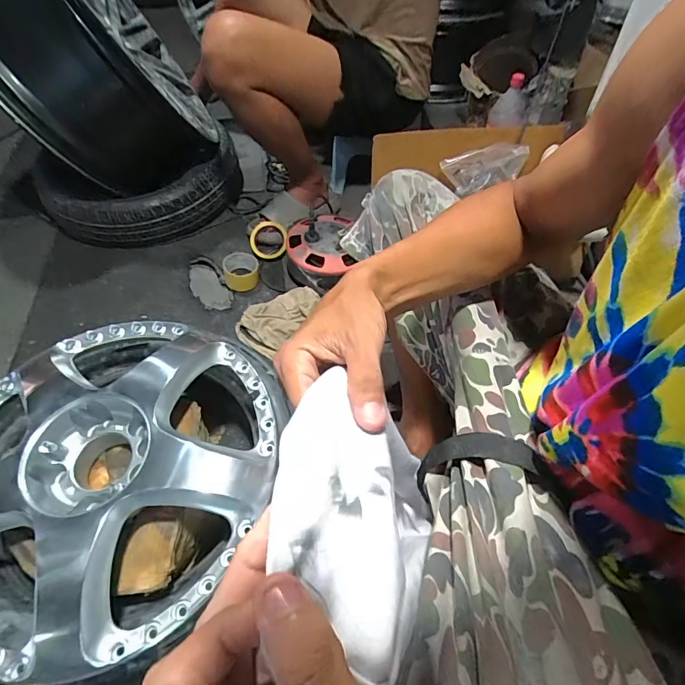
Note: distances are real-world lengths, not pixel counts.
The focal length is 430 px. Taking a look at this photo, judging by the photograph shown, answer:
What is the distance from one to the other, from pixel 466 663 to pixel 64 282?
1.196 m

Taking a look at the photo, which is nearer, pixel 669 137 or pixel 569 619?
pixel 669 137

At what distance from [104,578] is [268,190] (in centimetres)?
108.4

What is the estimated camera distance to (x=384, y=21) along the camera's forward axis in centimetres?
85.6

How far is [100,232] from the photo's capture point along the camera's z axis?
1092 millimetres

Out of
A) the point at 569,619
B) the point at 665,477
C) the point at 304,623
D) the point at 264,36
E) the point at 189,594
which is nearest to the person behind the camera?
the point at 304,623

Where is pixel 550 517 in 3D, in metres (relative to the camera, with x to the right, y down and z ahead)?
(0.157, 0.131, 0.320)

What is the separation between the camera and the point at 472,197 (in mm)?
410

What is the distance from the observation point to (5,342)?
96.3 cm

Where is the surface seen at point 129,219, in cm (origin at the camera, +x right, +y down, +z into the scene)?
(-53.0, -30.7, 106.0)

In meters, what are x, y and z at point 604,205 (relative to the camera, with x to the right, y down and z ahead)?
(0.198, -0.103, 0.321)

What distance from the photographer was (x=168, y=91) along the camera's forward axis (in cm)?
109.7

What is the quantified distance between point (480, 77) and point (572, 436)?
1281 mm

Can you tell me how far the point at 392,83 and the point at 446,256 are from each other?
69.8 centimetres

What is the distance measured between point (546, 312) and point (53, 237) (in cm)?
125.2

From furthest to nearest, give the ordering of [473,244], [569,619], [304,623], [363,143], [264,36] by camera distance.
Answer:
[363,143], [264,36], [473,244], [569,619], [304,623]

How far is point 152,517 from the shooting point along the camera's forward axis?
53.1 cm

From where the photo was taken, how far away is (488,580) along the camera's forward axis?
0.276 metres

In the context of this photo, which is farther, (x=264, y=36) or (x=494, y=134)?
(x=494, y=134)

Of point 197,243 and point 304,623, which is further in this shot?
point 197,243

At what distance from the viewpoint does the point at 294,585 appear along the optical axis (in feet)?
0.497

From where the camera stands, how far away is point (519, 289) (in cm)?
50.1

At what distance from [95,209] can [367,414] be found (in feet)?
3.530
